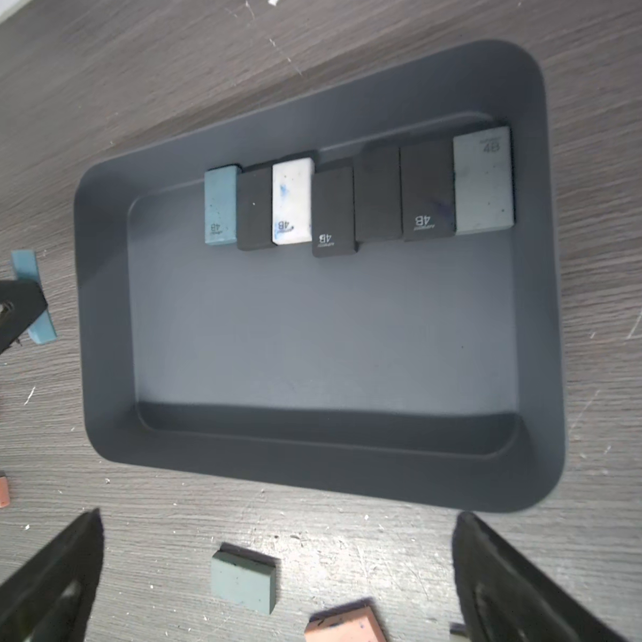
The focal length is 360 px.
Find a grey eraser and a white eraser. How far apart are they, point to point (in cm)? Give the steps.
Grey eraser: at (243, 578), depth: about 23.7 cm
White eraser: at (292, 175), depth: about 21.6 cm
Difference in the image plane: about 24.1 cm
Depth difference = 23.7 - 21.6 = 2.1 cm
Straight-line distance = sqrt(difference in the image plane^2 + depth difference^2) = sqrt(24.1^2 + 2.1^2) = 24.2 cm
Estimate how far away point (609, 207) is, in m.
0.166
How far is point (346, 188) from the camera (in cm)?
20.3
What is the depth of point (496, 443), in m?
0.183
